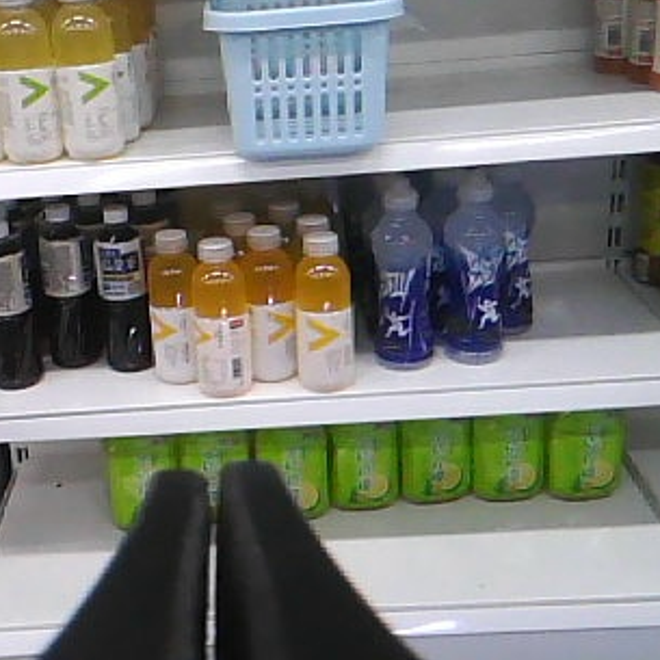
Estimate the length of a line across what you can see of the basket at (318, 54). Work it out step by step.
Actual size ≈ 16.2 cm
Edge pixels: (223, 64), (387, 48)
Size in pixels = √((387 − 223)² + (64 − 48)²) = 165 px
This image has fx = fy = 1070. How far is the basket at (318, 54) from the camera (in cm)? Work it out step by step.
Distance from the camera = focal length × actual size / size in pixels = 1070 × 16.2 / 165 = 105.1 cm
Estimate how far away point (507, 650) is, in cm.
131.0
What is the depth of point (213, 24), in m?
1.045
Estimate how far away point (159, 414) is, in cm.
125.2
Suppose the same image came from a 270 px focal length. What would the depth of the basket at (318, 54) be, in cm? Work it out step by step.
Distance from the camera = focal length × actual size / size in pixels = 270 × 16.2 / 165 = 26.5 cm
